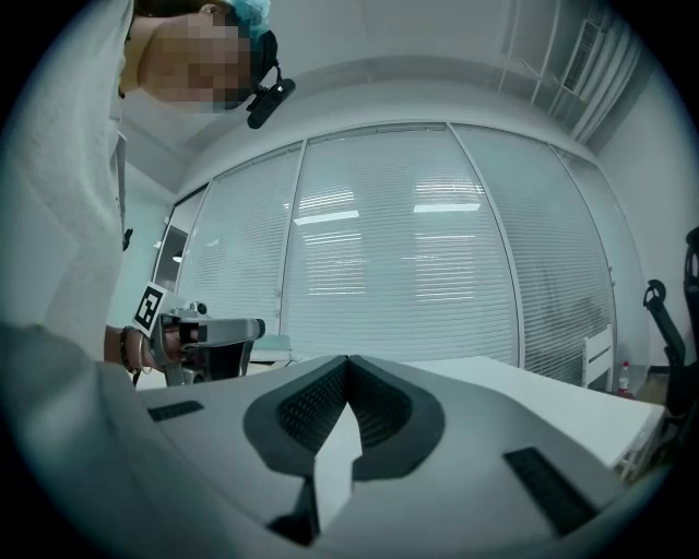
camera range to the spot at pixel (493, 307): 58.2 cm
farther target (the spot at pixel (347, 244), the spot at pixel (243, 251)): The spot at pixel (243, 251)
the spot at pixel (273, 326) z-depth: 75.7 cm
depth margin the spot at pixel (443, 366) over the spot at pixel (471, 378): 14.0 cm
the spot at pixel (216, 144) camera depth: 168.4 cm
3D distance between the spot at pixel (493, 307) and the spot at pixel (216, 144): 344.5 cm
